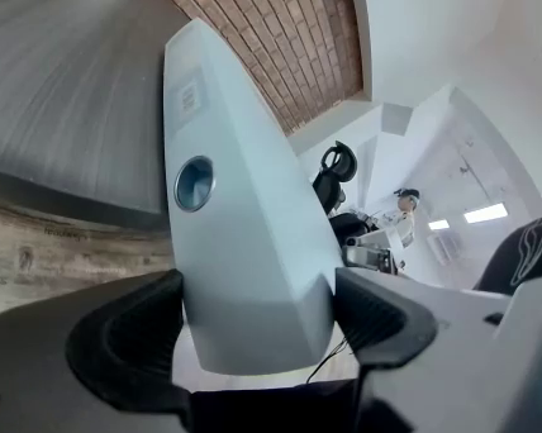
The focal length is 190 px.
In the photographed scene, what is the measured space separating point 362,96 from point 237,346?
5.099 feet

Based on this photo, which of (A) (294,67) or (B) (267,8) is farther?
(A) (294,67)

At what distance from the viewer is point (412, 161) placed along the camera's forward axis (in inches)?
120.85

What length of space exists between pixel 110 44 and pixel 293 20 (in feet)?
2.914

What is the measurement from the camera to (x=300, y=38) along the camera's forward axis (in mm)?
671

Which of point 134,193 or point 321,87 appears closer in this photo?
point 134,193

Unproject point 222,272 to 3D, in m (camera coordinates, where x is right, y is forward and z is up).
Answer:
(-0.025, 0.099, -0.030)

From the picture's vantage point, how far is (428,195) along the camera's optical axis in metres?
4.202

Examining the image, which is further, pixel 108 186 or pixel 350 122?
pixel 350 122

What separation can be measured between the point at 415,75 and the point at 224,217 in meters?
1.705

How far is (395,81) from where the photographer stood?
99.0 centimetres

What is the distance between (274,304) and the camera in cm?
8.8

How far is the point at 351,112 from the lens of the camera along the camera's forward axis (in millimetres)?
1176

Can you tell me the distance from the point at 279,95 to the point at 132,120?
1095 mm

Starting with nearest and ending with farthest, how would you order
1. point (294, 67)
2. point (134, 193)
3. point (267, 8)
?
point (134, 193), point (267, 8), point (294, 67)

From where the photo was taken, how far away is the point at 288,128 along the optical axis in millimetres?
1301

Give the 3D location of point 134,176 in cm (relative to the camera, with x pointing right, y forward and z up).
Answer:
(-8.2, 9.8, 2.1)

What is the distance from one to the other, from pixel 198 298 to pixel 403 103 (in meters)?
1.545

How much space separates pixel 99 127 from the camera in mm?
82

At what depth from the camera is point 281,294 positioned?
3.43 inches

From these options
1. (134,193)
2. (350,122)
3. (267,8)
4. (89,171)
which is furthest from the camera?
(350,122)

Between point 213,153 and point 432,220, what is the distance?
21.874 ft

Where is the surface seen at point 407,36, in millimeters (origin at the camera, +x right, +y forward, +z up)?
(798, 644, 955)
